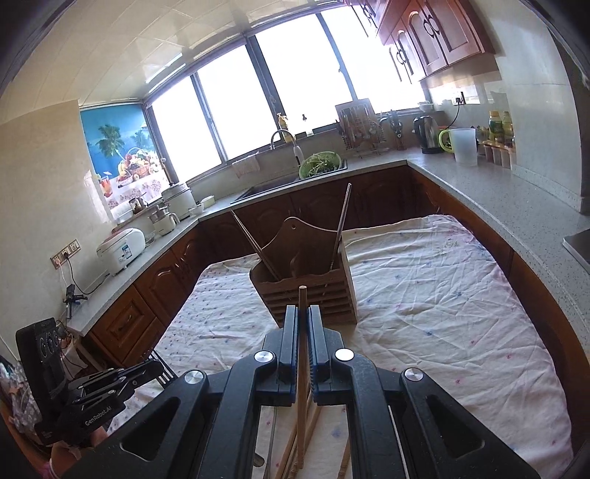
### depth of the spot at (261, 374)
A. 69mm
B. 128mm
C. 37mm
A

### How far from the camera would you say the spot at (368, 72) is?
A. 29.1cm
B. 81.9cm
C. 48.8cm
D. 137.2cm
D

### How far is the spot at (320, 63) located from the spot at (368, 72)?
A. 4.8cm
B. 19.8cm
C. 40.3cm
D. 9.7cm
C

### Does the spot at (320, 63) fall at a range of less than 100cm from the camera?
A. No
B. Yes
A

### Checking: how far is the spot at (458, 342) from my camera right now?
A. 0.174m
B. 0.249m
B

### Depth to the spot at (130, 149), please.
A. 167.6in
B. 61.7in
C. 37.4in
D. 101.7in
B

